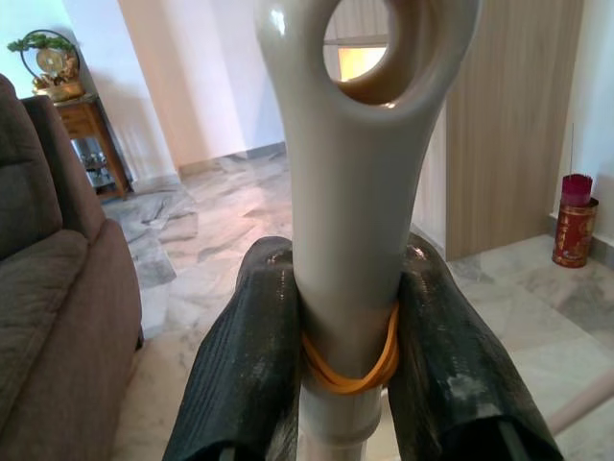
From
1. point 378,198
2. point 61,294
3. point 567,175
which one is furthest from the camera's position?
point 567,175

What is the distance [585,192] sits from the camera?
3.839ft

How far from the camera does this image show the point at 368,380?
0.073m

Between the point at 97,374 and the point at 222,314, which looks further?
the point at 97,374

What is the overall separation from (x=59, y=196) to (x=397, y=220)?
42.94 inches

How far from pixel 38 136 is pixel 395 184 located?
1.126 meters

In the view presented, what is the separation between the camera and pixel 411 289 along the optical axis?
71 mm

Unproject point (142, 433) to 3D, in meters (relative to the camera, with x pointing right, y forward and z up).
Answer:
(-0.428, 0.985, -0.518)

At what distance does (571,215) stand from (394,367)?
4.550 feet

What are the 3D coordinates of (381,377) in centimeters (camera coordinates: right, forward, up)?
(1.3, 7.3, -2.8)

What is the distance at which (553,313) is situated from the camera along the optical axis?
43.90 inches

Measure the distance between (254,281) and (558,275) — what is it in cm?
144.2

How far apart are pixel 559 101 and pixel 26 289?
60.18 inches

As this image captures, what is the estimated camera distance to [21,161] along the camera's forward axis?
0.860m

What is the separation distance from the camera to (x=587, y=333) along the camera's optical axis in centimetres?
102.6

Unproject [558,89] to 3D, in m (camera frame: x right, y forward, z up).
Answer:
(0.774, 1.207, 0.437)

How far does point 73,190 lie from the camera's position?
3.214ft

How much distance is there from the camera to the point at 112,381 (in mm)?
892

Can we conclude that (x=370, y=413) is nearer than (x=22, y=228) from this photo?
Yes

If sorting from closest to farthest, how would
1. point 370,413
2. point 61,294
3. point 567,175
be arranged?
point 370,413 → point 61,294 → point 567,175

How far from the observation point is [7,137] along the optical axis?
842 mm

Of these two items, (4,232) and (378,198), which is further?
(4,232)

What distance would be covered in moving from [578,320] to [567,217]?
0.328 meters
